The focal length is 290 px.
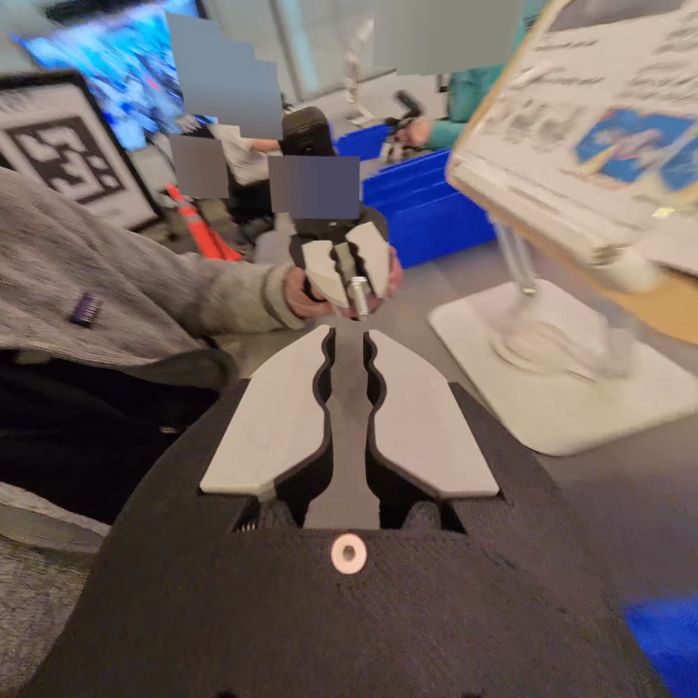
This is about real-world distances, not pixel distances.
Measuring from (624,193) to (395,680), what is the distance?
0.765 ft

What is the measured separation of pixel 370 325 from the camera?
1.392ft

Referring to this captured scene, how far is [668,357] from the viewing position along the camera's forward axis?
284 mm

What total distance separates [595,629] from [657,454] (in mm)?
279

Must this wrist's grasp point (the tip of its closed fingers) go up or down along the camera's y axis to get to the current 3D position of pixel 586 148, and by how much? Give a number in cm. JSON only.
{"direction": "up", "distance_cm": 12.3}

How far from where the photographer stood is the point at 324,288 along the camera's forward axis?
0.23 meters

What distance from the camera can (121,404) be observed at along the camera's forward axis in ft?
1.00

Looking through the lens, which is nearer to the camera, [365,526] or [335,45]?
[365,526]

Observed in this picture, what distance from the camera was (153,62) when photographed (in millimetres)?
2946

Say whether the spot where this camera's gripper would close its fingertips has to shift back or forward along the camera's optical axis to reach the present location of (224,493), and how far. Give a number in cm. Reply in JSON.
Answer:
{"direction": "back", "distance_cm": 8.2}

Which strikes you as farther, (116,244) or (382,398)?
(116,244)

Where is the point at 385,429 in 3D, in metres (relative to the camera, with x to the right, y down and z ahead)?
(0.010, 0.022, 0.079)

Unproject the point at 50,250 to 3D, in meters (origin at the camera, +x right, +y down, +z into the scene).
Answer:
(-0.295, -0.097, 0.290)

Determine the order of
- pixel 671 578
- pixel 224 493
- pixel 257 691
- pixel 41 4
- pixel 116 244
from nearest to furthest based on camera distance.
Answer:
pixel 257 691 → pixel 224 493 → pixel 671 578 → pixel 116 244 → pixel 41 4

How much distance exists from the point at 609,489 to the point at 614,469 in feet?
0.06

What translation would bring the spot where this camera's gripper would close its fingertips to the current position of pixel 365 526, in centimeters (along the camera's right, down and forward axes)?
(1.3, 15.6, 10.0)

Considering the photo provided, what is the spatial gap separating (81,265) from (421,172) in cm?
57.8

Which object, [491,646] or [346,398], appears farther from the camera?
[346,398]

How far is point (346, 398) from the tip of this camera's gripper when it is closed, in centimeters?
20.9

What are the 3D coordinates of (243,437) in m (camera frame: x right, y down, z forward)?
(-0.027, 0.023, 0.075)

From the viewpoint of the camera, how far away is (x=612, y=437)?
0.24 meters

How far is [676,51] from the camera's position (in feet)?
0.53

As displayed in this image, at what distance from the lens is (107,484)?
10.37 inches

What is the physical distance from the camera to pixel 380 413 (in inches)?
3.28

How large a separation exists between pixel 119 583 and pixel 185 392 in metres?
0.37

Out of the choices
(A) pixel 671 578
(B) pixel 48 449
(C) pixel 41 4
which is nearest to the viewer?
(A) pixel 671 578

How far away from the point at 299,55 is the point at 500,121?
16.565 ft
